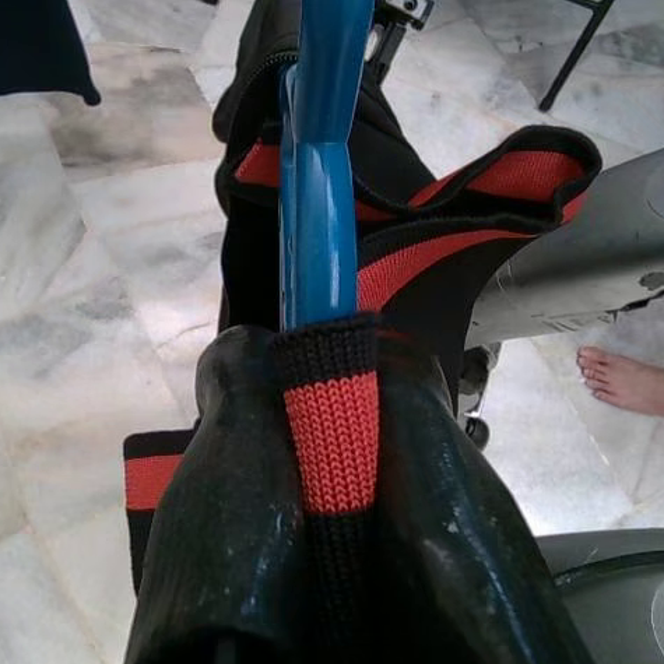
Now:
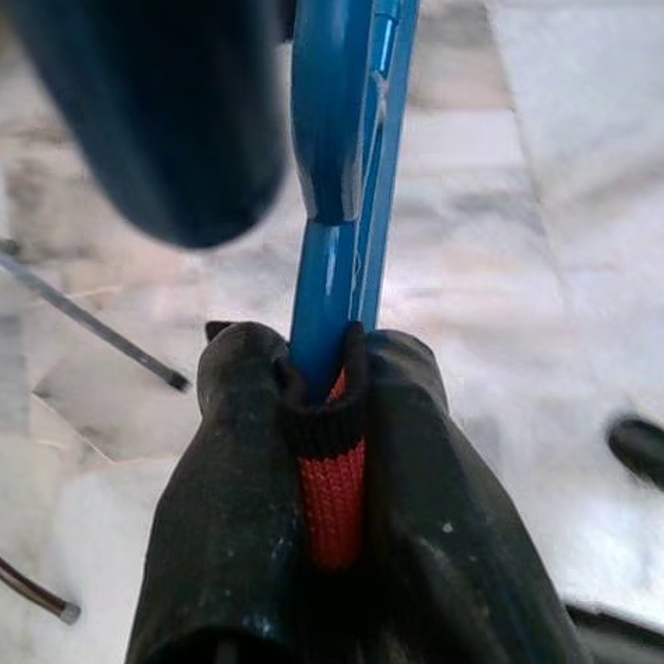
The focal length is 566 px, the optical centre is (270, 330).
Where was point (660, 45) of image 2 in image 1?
hidden
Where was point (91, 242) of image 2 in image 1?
out of view
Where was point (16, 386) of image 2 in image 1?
out of view
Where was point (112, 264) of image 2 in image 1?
out of view
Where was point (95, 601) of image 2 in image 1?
out of view
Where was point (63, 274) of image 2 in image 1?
out of view
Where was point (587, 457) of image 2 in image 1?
hidden
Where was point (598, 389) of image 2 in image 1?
hidden
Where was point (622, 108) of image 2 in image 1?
hidden
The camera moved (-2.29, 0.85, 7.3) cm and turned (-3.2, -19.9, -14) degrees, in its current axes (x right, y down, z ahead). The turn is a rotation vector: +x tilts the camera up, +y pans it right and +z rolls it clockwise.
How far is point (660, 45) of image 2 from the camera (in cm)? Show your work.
Same point in image 1: hidden, so can't triangulate
Estimated depth: about 94.7 cm
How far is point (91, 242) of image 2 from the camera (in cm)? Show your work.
Same point in image 1: out of view, so can't triangulate
Estimated depth: about 104.0 cm
